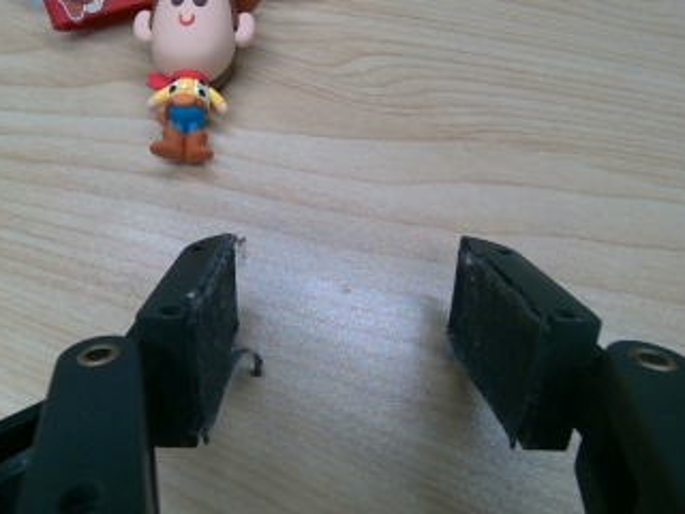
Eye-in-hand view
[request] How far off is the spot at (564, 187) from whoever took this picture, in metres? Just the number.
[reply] 0.14
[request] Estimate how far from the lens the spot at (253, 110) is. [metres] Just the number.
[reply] 0.14
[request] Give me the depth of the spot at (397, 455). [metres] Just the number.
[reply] 0.10
